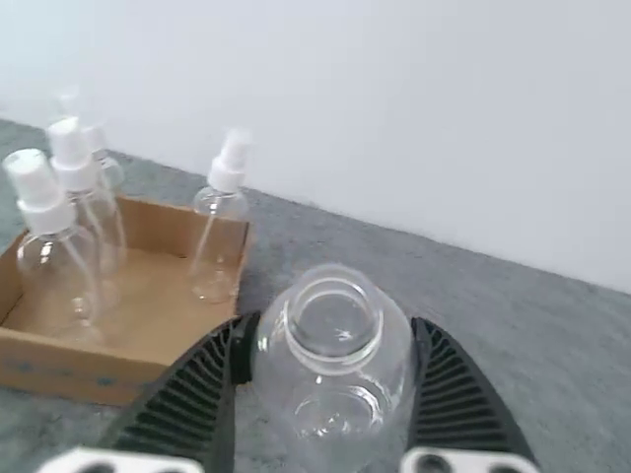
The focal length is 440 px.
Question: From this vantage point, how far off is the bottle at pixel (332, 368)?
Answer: 0.112 metres

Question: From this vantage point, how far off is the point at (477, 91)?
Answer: 0.473 metres

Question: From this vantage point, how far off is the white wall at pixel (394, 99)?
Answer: 0.491 metres

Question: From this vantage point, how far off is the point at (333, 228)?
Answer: 0.546 metres

